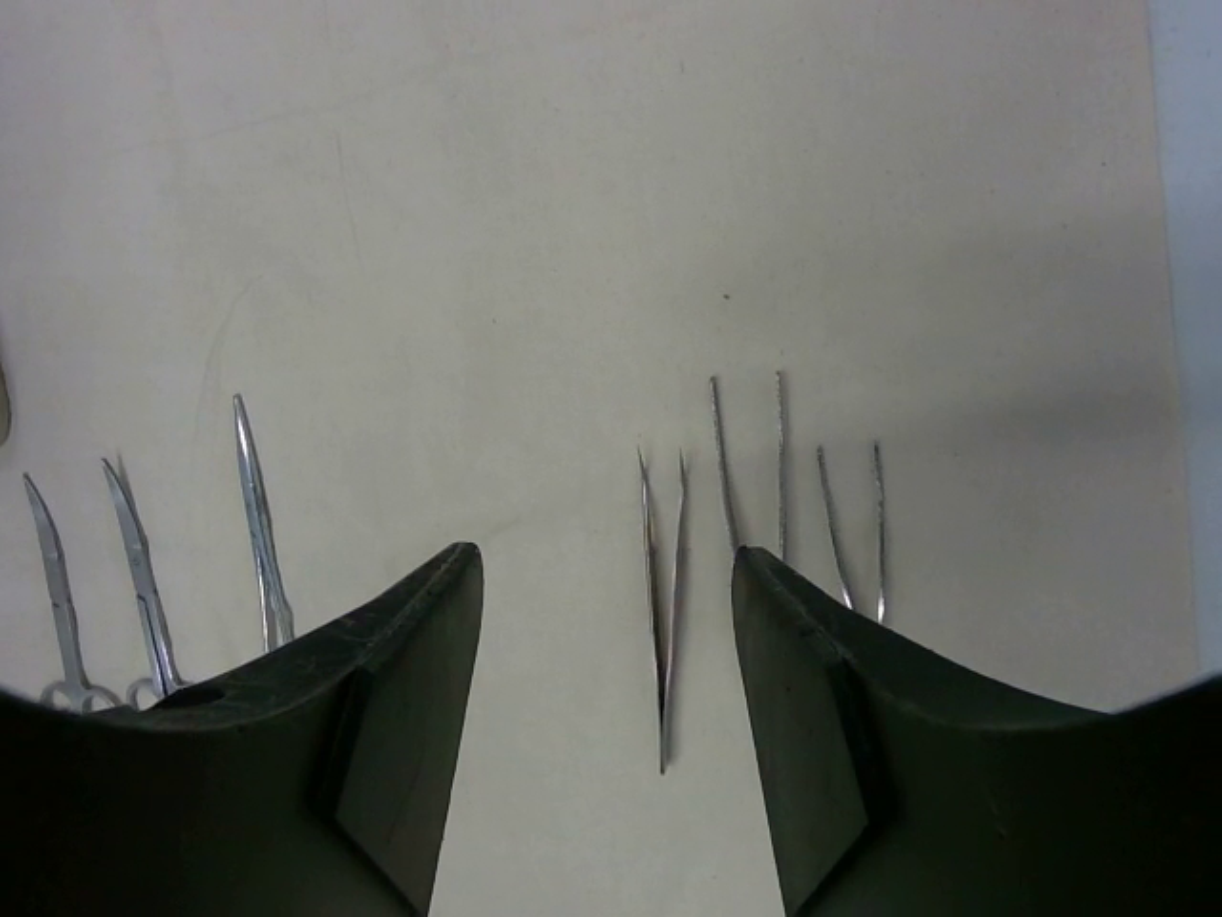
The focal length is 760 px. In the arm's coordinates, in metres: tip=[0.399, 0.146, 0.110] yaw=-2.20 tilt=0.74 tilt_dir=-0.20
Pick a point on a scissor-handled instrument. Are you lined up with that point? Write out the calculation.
Scissor-handled instrument: pixel (79, 692)
Going straight down, the gripper lands at: (705, 455)
Error right in the image ≈ -0.307 m
Error up in the image ≈ -0.143 m
Image right, in the arm's axes = (cos(yaw), sin(yaw)) = (cos(-2.20), sin(-2.20)) = (-0.589, -0.808)
Image up, in the arm's axes = (-sin(yaw), cos(yaw)) = (0.808, -0.589)
Move = error right * image right + error up * image up = -0.307 * (-0.589, -0.808) + (-0.143) * (0.808, -0.589) = (0.065, 0.332) m
New position = tip + move = (0.399, 0.146) + (0.065, 0.332) = (0.464, 0.478) m
Length of the move = sqrt(0.065^2 + 0.332^2) = 0.338 m
Lined up (within 0.02 m)? 0.338 >= 0.02, so no
